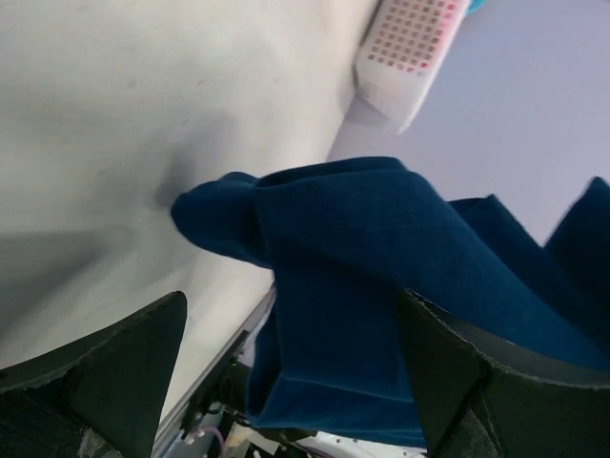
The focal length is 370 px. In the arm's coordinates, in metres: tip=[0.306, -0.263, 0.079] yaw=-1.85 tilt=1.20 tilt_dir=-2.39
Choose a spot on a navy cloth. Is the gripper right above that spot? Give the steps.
Navy cloth: at (350, 233)
Going straight down, the gripper lands at: (290, 293)
Error right in the image ≈ 0.030 m
Error up in the image ≈ 0.009 m
Image right, in the arm's axes = (cos(yaw), sin(yaw)) = (cos(-1.85), sin(-1.85)) = (-0.276, -0.961)
Image up, in the arm's axes = (-sin(yaw), cos(yaw)) = (0.961, -0.276)
Move = error right * image right + error up * image up = 0.030 * (-0.276, -0.961) + 0.009 * (0.961, -0.276) = (0.000, -0.031) m
New position = tip + move = (0.306, -0.263) + (0.000, -0.031) = (0.306, -0.294) m
Distance to move = sqrt(0.000^2 + (-0.031)^2) = 0.031 m
Lined up (within 0.02 m)? 0.031 >= 0.02, so no
